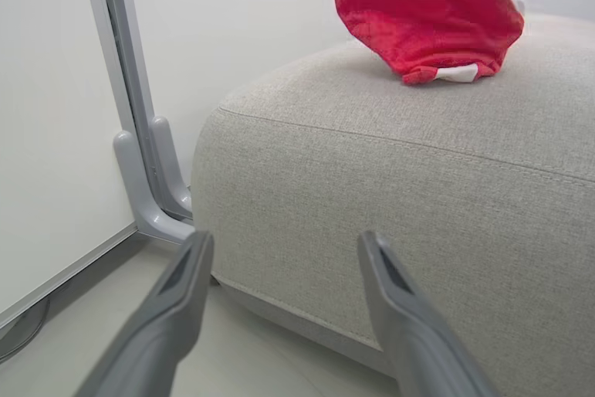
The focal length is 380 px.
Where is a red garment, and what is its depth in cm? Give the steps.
Location: (429, 1)
Endpoints: (340, 16), (522, 16)
Apparent size = 522 - 340 = 182 px
Actual size ≈ 16.5 cm
Distance = focal length · actual size / apparent size = 380 · 16.5 / 182 = 34.5 cm
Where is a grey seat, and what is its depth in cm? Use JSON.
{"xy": [569, 189], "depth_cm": 26.6}
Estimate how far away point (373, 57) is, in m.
0.446
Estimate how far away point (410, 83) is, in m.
0.368
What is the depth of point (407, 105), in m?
0.342
